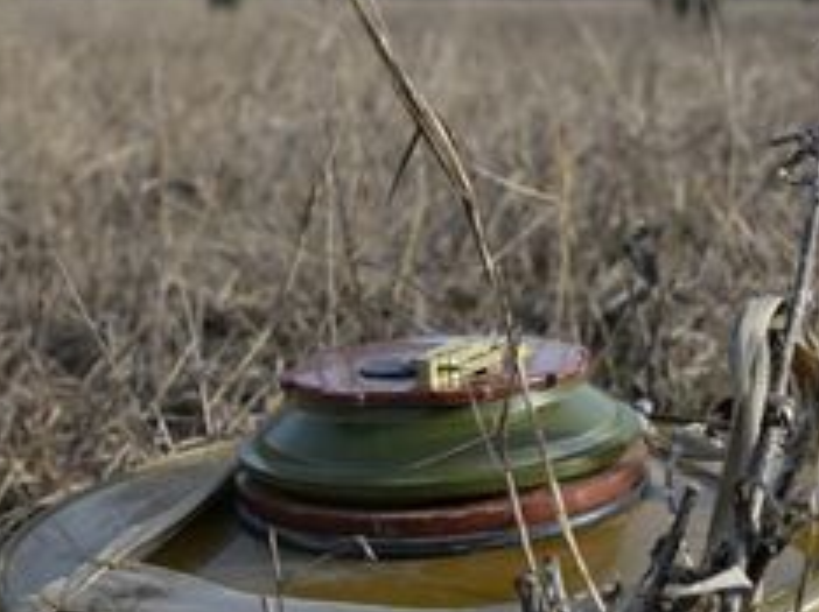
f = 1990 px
Question: What's the physical length of the rusty metal rim at <446, 515>?
A. 486 millimeters
B. 214 millimeters
C. 142 millimeters
D. 323 millimeters
Answer: C.

Question: Work out how far the green anti-tank mine is from the camera's viewpoint.
A. 1063 millimeters
B. 684 millimeters
C. 1650 millimeters
Answer: B.

Question: What's the biggest dimension of the mine top cap?
A. 218 millimeters
B. 118 millimeters
Answer: B.

